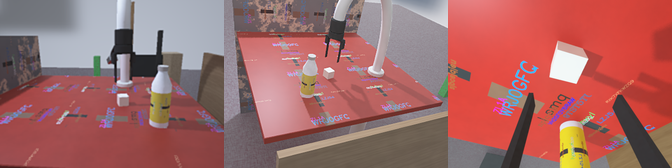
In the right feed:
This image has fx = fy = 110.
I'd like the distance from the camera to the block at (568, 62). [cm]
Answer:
13.4 cm
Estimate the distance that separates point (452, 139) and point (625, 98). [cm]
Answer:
235.2 cm
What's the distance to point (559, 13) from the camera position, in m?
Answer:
0.136 m
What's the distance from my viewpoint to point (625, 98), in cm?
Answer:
22.2 cm
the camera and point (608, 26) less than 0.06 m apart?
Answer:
No
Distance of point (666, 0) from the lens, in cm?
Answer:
12.9 cm
